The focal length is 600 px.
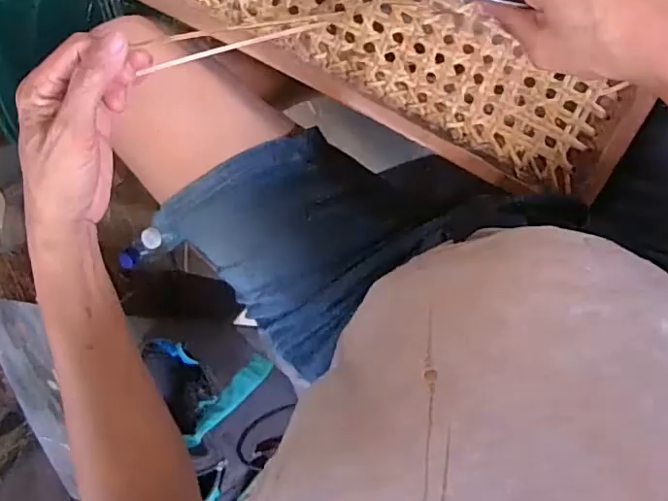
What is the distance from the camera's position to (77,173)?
0.998 ft

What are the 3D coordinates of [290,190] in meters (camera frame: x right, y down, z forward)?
(-0.034, -0.047, 0.471)

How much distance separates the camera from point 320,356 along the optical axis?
0.50m

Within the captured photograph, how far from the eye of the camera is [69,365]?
0.33 m

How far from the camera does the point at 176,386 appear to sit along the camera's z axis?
830 millimetres

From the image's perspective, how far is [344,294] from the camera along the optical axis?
1.584ft

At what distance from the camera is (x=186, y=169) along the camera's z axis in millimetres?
487

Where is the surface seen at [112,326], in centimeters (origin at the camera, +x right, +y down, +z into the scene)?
(-14.1, 4.8, 35.7)

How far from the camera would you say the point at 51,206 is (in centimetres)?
30.9

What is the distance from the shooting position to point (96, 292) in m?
0.35

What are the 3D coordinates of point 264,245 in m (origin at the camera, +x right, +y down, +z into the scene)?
(-0.055, -0.004, 0.473)

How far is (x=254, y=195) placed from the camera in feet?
1.51
